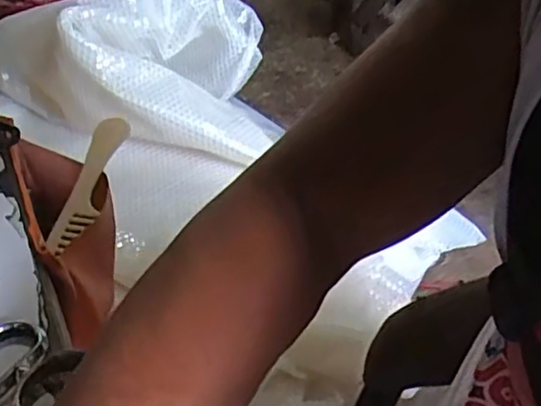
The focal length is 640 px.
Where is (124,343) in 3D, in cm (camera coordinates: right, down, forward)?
(-6.9, 6.6, 29.7)

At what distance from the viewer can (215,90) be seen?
1198mm

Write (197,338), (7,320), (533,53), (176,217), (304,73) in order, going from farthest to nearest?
(304,73) > (176,217) > (7,320) > (197,338) > (533,53)

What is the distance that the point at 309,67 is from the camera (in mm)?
2028

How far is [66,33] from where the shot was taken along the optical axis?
37.28 inches

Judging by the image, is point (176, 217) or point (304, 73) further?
point (304, 73)

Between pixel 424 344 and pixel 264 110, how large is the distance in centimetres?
138.1

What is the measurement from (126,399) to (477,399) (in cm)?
20.0

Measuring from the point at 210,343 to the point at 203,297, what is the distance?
0.073 ft

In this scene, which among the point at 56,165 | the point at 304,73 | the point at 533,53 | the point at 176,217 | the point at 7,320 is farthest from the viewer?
the point at 304,73

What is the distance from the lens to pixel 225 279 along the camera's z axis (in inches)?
12.43

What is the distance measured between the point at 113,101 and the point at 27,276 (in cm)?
63.0

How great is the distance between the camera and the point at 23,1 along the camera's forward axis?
169.3cm

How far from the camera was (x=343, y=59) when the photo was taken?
2.094 meters

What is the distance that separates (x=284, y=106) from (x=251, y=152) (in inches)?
32.57

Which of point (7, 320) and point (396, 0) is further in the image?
point (396, 0)

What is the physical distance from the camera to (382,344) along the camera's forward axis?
56.2cm

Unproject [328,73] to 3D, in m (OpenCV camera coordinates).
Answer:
(0.180, -0.410, 2.045)

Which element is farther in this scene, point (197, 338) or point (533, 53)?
point (197, 338)

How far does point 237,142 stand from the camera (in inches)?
42.36

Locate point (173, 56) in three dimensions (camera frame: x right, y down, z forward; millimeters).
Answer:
(-176, -265, 1137)

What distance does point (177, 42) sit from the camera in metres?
1.132

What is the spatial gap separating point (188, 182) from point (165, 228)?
0.320ft
